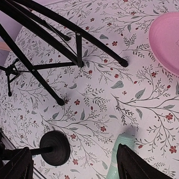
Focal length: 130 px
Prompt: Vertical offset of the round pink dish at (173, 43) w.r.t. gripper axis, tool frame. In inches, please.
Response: 3.6 inches up

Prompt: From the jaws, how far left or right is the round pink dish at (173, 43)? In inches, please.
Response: 10.1 inches right

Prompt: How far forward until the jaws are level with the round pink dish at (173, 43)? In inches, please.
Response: About 8.0 inches

